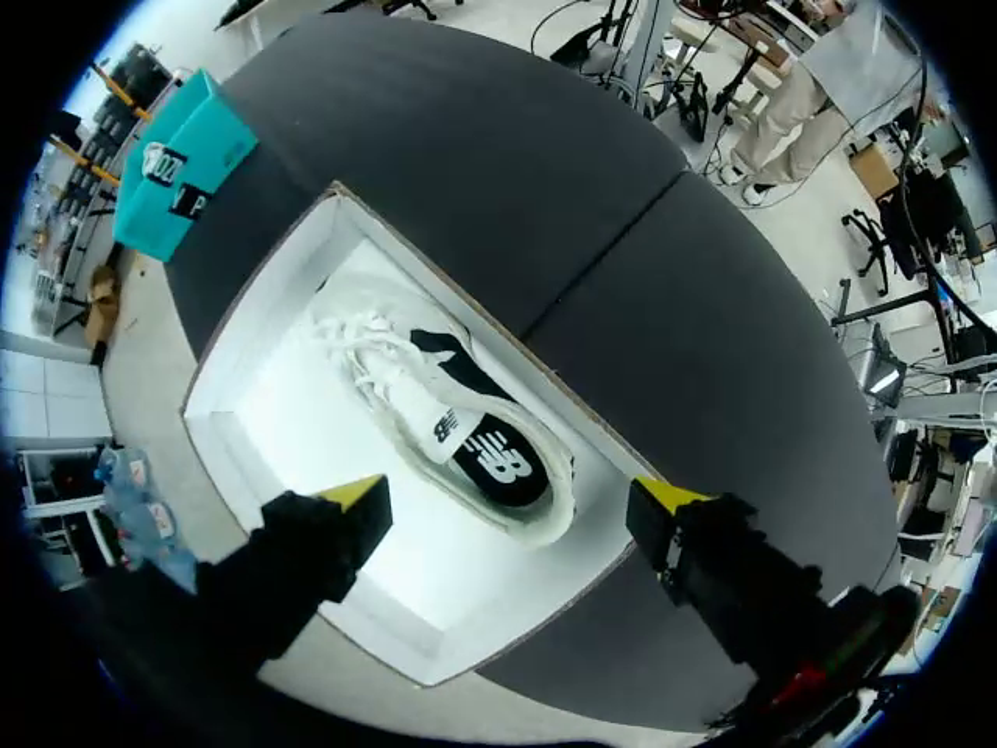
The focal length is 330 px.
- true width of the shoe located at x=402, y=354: 3.4 inches
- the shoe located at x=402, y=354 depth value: 9.0 inches
